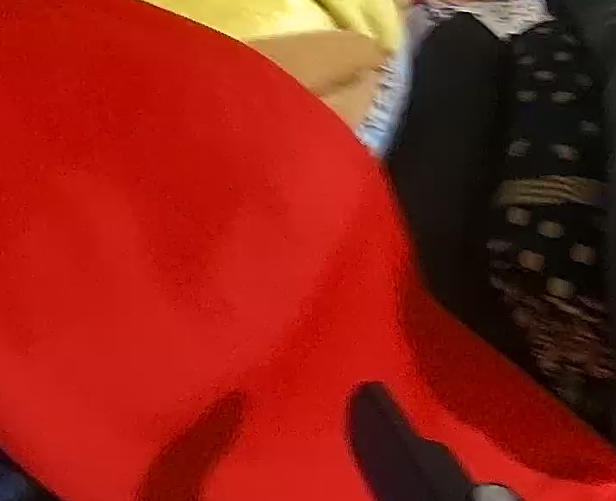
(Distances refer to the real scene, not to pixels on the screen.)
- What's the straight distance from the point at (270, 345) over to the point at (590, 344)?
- ~0.173 m
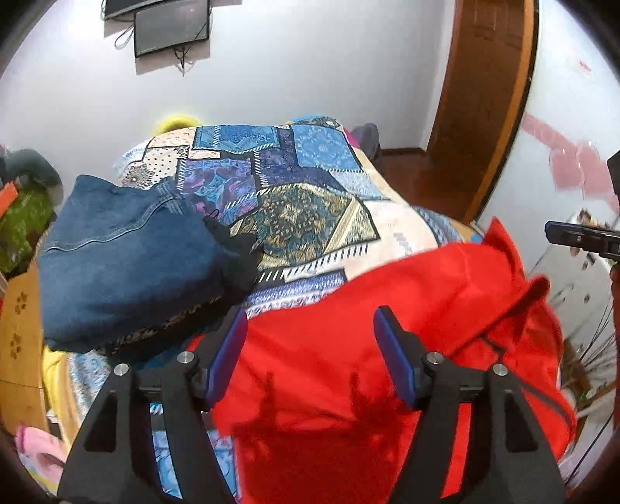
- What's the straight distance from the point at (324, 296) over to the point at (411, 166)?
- ~1.922 m
